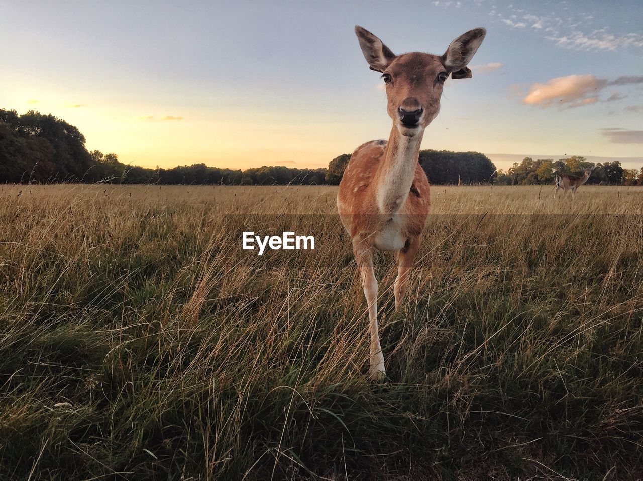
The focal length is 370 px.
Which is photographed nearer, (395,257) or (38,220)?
(395,257)

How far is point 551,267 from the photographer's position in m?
4.71

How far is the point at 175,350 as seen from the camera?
258 centimetres

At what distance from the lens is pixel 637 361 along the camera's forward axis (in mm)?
2848

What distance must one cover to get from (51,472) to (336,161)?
1456 centimetres

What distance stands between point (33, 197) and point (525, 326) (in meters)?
9.11

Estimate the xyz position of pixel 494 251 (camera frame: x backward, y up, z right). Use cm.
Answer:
(-545, -16, 256)

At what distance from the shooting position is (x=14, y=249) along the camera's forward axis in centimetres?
395

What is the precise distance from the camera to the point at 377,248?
12.5ft

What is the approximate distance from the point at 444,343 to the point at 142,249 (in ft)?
12.0

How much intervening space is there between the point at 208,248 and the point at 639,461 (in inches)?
157

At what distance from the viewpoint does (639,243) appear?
5391 mm

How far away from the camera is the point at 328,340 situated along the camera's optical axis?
115 inches

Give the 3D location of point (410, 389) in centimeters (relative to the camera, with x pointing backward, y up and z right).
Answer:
(-247, -101, 60)

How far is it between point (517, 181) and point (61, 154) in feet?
170

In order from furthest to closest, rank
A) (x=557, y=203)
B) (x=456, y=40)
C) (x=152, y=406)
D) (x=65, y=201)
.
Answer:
1. (x=557, y=203)
2. (x=65, y=201)
3. (x=456, y=40)
4. (x=152, y=406)

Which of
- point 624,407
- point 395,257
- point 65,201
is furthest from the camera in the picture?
point 65,201

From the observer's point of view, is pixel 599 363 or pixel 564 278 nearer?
pixel 599 363

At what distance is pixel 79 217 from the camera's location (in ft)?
18.1

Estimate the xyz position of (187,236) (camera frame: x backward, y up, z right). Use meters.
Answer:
(-5.39, 0.05, -1.97)

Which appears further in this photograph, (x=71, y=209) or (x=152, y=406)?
(x=71, y=209)

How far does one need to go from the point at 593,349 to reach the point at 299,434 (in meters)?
2.55

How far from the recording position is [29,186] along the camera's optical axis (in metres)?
9.47
